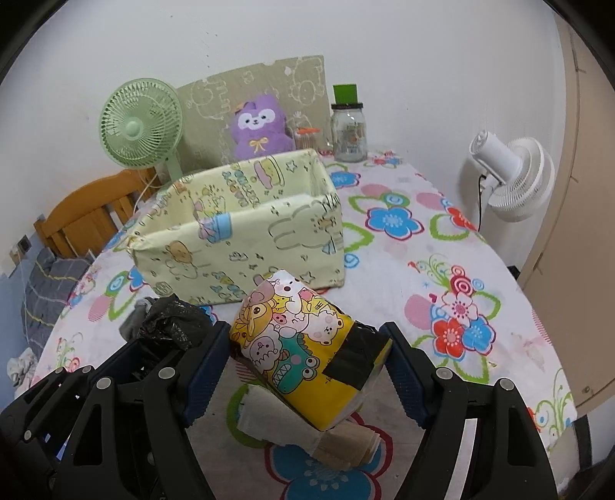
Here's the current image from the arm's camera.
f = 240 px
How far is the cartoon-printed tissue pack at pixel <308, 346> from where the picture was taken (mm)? 97 millimeters
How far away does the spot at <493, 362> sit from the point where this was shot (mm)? 140 millimeters
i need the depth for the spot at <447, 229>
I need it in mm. 278 millimeters
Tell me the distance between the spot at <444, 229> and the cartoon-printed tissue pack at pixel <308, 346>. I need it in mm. 272 millimeters
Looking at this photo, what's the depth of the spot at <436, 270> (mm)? 227 millimeters
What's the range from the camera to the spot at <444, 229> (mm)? 278 millimeters
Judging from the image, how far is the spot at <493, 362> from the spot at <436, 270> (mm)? 118 millimeters
